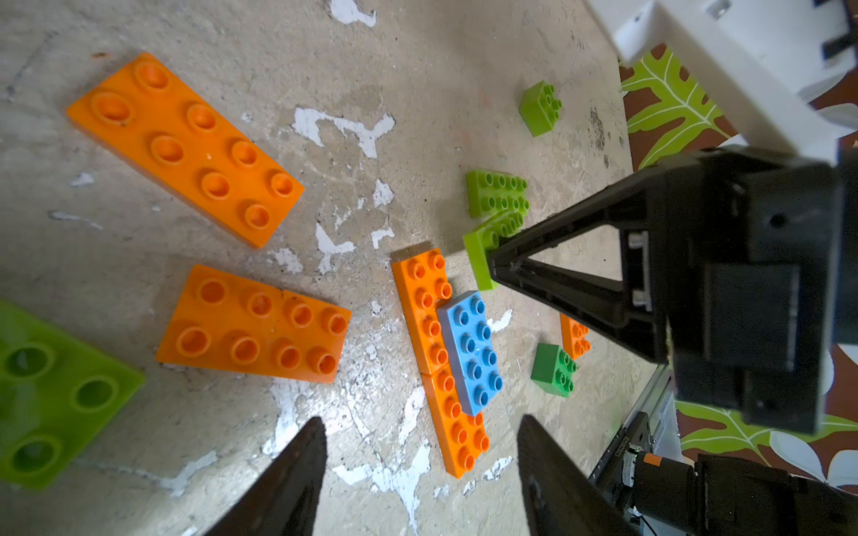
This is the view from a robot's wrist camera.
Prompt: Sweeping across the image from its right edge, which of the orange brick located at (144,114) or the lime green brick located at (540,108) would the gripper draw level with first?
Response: the lime green brick

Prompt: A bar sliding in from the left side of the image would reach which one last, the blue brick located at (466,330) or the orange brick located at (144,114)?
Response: the blue brick

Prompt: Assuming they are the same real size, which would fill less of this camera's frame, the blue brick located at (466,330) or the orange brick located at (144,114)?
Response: the blue brick

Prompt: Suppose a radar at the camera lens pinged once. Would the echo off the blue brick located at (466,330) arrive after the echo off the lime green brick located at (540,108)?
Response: no

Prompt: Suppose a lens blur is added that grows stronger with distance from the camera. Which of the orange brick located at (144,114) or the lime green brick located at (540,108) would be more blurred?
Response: the lime green brick

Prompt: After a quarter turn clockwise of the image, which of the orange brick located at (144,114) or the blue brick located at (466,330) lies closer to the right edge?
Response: the orange brick

